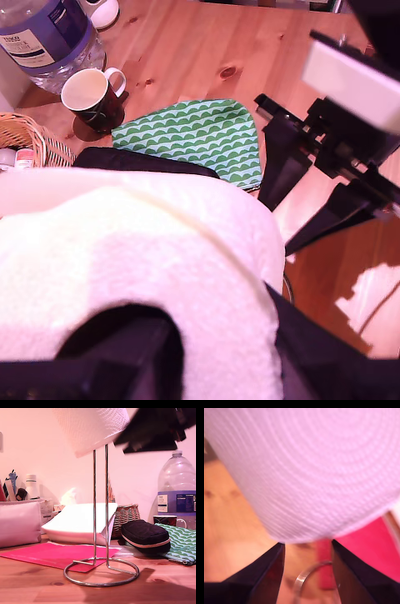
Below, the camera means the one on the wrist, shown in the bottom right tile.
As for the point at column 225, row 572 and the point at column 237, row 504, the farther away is the point at column 237, row 504.
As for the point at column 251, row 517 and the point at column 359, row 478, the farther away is the point at column 251, row 517.
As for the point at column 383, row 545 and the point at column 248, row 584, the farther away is the point at column 383, row 545.
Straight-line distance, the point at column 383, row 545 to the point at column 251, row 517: 31.5 centimetres.
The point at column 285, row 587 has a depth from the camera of 33.1 centimetres.
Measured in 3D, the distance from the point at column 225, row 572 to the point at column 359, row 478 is 36.2 centimetres.
